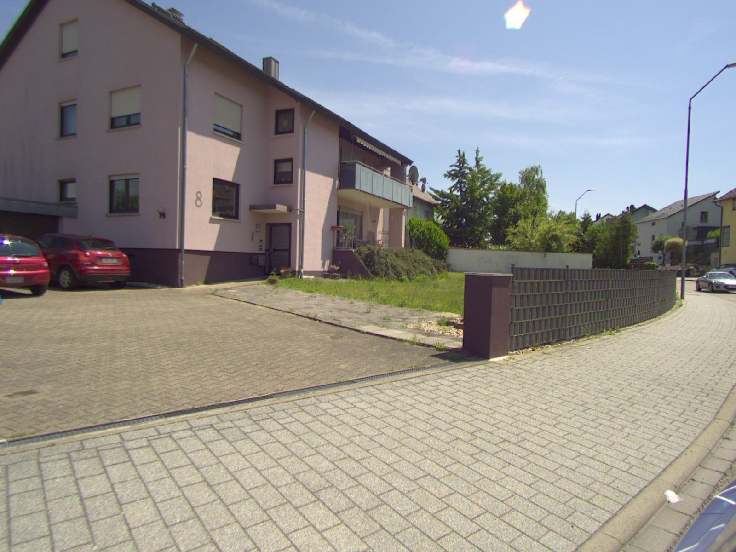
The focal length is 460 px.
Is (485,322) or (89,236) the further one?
(89,236)

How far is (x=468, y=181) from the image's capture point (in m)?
44.8

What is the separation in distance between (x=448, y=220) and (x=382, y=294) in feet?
112

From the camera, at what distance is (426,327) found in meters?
8.58

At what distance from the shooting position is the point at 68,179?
17.0 metres

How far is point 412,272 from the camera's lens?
67.5 ft

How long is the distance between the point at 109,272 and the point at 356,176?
1052 cm

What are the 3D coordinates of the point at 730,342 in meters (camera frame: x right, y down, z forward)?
(6.69, 1.18, 8.51)

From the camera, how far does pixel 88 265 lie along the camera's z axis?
493 inches

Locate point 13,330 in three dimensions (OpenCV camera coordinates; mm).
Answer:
(-5383, 799, 6881)

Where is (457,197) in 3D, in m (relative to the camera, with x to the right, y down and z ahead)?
(8.65, -7.34, 44.28)

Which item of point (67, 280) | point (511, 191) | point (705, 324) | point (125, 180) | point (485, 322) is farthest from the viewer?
point (511, 191)

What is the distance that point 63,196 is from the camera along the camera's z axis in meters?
17.4

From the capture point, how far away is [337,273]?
19.1 meters

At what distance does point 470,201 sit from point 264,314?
39.4 m

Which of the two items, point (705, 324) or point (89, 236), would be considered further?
point (89, 236)

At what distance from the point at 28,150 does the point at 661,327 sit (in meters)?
22.4

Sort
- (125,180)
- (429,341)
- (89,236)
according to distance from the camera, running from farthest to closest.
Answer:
(125,180), (89,236), (429,341)

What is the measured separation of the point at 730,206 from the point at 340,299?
1946 inches

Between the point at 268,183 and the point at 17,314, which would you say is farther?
the point at 268,183

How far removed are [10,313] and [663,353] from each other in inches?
445

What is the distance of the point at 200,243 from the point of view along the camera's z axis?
15.3 metres

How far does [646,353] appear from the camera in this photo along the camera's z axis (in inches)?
283
